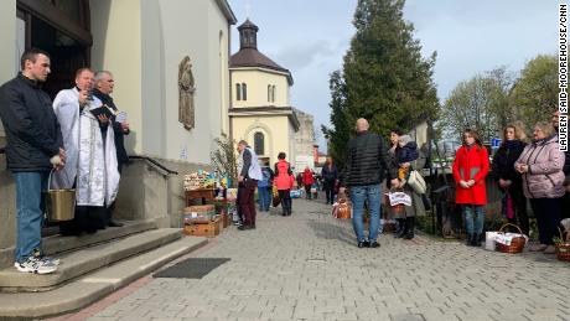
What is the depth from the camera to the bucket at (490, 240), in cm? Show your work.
Edges: (491, 231), (489, 250)
Physical size parallel to the image plane: about 30.2 cm
Size in the image = sqrt((491 - 489)^2 + (250 - 231)^2) = 19 px
Focal length: about 600 px
Distance from the camera = focal length * physical size / size in the image = 600 * 30.2 / 19 = 953.7 cm
